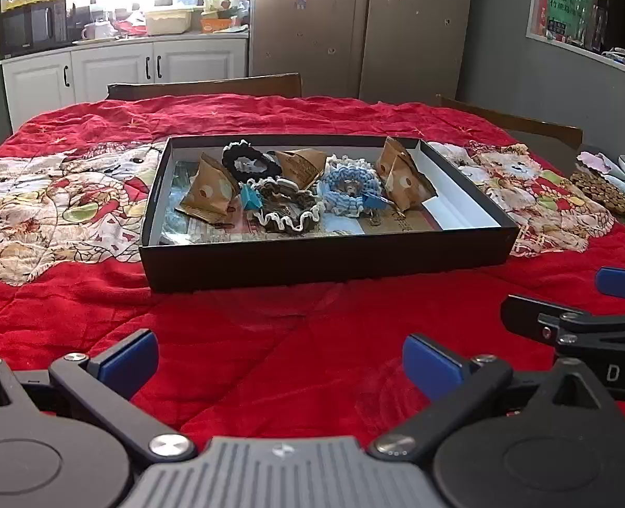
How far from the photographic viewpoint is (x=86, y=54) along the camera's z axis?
1480 mm

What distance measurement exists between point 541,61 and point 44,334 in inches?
60.37

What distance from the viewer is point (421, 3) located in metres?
1.307

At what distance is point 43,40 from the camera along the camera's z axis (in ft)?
4.535

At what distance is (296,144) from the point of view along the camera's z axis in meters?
0.451

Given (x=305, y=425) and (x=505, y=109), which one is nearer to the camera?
(x=305, y=425)

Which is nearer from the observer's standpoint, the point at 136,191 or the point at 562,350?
the point at 562,350

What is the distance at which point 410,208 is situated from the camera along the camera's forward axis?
395 mm

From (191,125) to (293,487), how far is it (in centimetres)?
58.0

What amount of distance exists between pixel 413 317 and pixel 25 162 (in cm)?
52.6

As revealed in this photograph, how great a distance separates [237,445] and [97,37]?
7.021 ft

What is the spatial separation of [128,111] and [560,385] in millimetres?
670

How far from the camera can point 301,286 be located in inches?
11.55

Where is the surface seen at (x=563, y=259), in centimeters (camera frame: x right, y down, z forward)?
(27.2, 0.9, 35.5)

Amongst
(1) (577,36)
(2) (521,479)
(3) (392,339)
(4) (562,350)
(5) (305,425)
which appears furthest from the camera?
(1) (577,36)

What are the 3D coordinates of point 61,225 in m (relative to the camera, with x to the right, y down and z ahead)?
(-0.245, -0.026, 0.323)

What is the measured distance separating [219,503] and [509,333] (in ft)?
0.909

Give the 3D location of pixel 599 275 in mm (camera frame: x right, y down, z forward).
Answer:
(196, 16, 211)

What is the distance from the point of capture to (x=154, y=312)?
25.4cm

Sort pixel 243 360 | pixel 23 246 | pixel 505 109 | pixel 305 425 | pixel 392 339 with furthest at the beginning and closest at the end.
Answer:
pixel 505 109 > pixel 23 246 > pixel 392 339 > pixel 243 360 > pixel 305 425

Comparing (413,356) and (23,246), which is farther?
(23,246)

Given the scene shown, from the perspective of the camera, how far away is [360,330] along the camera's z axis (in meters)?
0.263

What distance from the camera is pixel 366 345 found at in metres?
0.252
